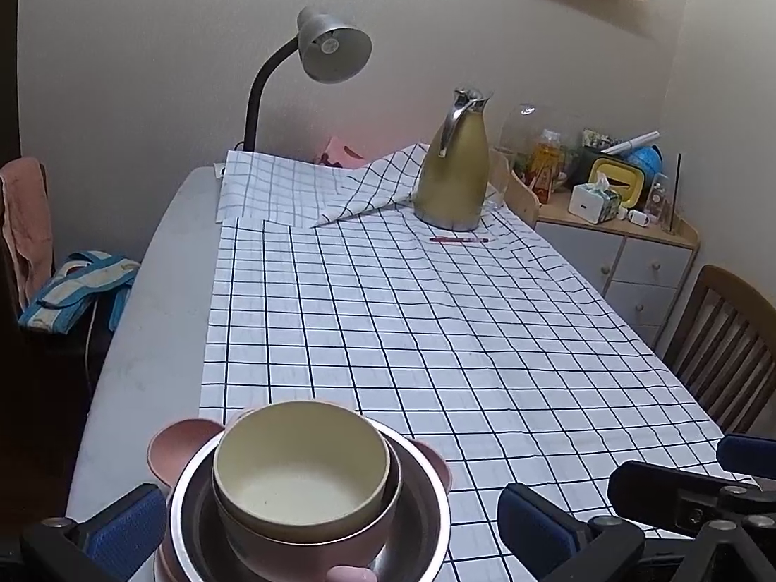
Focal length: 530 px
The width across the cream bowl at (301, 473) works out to 11.1 cm.
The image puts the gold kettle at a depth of 97.9 cm.
